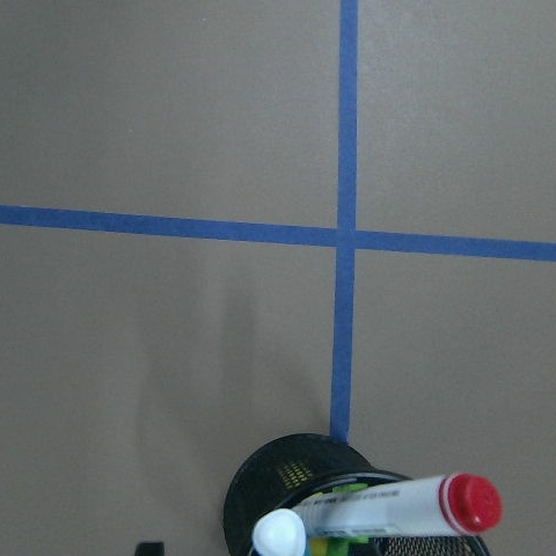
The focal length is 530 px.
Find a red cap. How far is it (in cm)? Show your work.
Pixel: (469, 498)
Opposite edges: (442, 510), (500, 495)
Span in the image = sqrt((500 - 442)**2 + (510 - 495)**2) = 60 px
Actual span ~ 1.6 cm
Depth = focal length * actual span / span in the image = 530 * 1.6 / 60 = 14.1 cm
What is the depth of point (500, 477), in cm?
27.2
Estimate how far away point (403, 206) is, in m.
0.288
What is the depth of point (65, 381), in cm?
27.2
